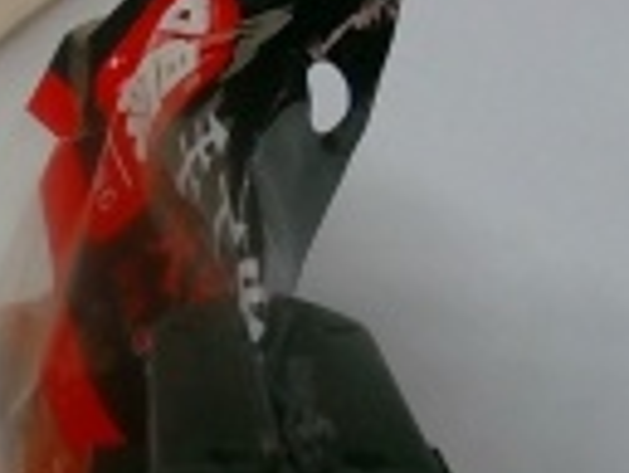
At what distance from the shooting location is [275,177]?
11.4cm

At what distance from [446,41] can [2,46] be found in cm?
12.0

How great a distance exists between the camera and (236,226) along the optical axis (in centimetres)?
11.0

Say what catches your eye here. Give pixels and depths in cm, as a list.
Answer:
- packet (163, 216): 10.9 cm

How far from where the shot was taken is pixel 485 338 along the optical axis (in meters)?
0.235

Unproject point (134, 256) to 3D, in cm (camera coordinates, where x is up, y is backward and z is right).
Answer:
(-0.2, -11.0, -1.9)

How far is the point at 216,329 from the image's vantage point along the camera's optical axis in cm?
10.1

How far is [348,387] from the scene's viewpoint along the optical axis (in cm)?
9.2

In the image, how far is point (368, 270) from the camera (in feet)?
0.807

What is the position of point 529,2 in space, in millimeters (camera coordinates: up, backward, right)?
(61, -301, 55)

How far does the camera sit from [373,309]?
0.786ft

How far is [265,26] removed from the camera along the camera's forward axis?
0.105 m
